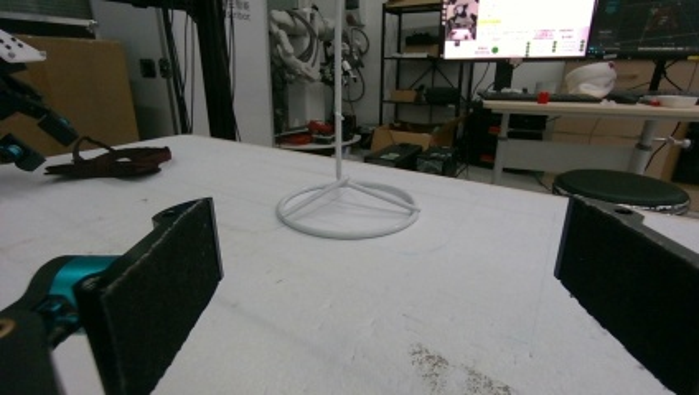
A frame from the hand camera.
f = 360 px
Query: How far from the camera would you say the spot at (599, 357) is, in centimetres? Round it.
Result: ~17 cm.
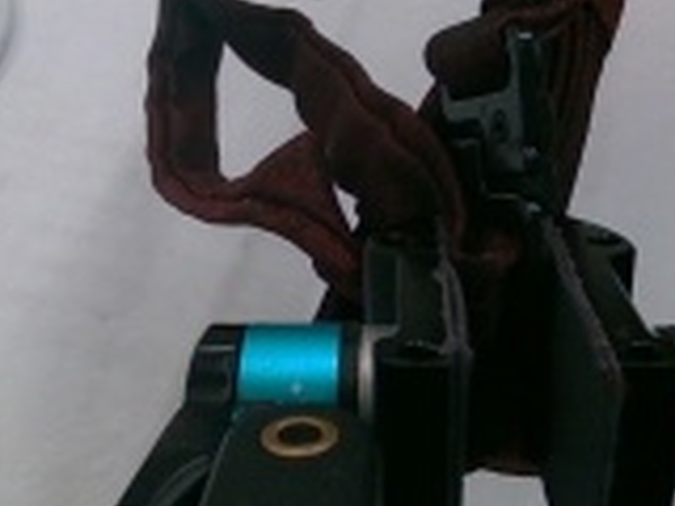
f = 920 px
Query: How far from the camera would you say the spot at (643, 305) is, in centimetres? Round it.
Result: ~27 cm.
